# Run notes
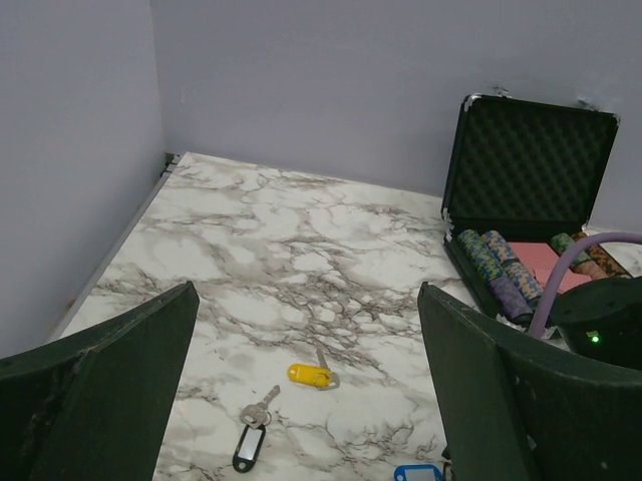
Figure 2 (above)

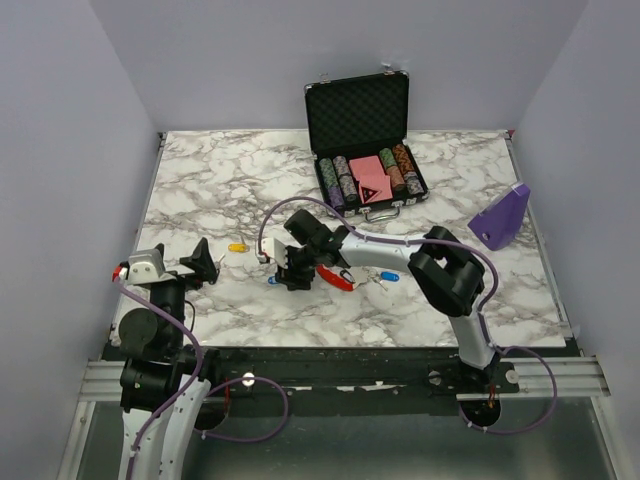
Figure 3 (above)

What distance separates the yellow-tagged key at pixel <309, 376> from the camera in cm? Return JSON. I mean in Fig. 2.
{"result_cm": 43.9}
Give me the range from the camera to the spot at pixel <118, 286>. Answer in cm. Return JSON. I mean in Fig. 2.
{"result_cm": 49.2}
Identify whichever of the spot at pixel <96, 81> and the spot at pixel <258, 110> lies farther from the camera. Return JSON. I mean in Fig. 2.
{"result": "spot at pixel <258, 110>"}
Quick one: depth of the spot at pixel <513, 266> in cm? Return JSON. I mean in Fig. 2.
{"result_cm": 59.5}
